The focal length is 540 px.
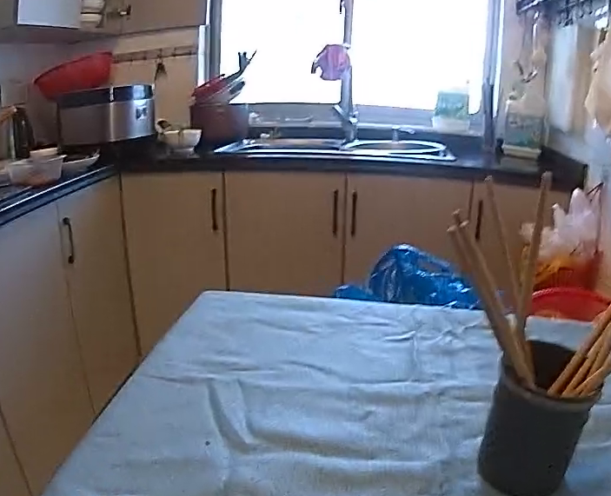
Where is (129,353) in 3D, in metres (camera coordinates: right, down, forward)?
(-0.620, 0.348, 1.780)

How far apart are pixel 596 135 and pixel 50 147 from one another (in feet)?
5.89

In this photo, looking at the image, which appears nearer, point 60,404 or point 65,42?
point 60,404

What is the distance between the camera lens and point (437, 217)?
1.55 metres

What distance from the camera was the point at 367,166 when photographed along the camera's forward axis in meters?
1.54

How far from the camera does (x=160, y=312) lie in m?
1.77

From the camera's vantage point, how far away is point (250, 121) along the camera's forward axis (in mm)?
2120

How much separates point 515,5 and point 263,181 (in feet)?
3.88

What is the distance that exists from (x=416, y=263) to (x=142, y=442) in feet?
2.50

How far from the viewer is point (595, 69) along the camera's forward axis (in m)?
1.20

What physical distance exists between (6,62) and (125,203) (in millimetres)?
775

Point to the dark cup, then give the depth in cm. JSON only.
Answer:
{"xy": [535, 423], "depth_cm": 32.9}

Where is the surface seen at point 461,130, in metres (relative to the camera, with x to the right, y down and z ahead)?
(0.587, -0.473, 1.996)

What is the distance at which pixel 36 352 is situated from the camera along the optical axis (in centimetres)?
122.0

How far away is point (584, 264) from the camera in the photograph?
1.26 meters

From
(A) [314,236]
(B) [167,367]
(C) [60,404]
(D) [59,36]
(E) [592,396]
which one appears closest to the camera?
(E) [592,396]

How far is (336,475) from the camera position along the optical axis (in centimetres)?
38.0

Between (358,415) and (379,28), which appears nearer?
(358,415)
